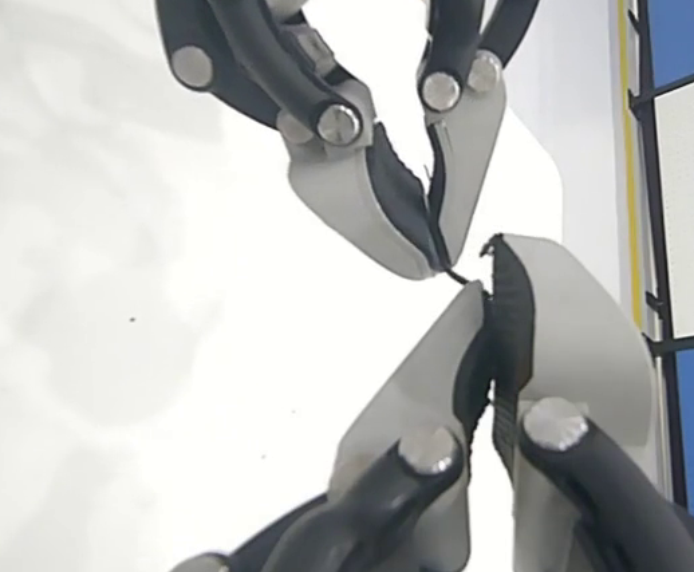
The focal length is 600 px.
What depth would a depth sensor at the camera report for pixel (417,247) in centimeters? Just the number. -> 15.4
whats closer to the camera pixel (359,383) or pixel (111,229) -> pixel (111,229)
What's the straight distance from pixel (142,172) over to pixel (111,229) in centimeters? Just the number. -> 3.0
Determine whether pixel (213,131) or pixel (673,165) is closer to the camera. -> pixel (213,131)
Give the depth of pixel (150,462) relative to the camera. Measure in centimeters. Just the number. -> 28.5
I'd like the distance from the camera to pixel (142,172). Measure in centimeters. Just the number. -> 30.3
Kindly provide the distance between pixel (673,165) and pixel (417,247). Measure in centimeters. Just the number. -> 232.5
